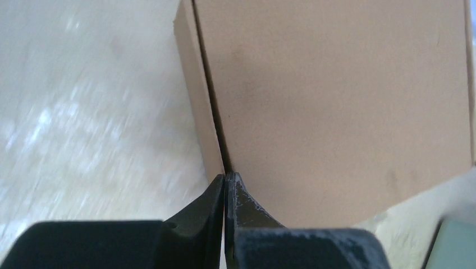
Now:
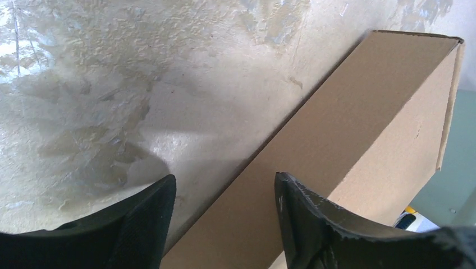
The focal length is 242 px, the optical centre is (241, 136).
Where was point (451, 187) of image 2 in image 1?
out of view
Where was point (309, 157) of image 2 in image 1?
out of view
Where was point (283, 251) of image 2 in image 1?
out of view
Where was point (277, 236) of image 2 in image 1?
out of view
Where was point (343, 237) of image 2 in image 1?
on the gripper
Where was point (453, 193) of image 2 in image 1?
out of view
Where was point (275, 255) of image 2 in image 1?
out of view
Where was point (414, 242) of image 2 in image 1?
on the gripper
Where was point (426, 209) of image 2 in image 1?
out of view
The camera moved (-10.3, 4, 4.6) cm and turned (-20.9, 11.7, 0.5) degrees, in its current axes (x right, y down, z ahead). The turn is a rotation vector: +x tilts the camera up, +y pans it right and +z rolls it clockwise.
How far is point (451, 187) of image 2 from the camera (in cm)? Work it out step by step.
Same point in image 1: out of view, so can't triangulate
Estimated depth ≈ 32.8 cm
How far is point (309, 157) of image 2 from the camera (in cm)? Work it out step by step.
Same point in image 1: out of view, so can't triangulate
Estimated depth ≈ 16.4 cm
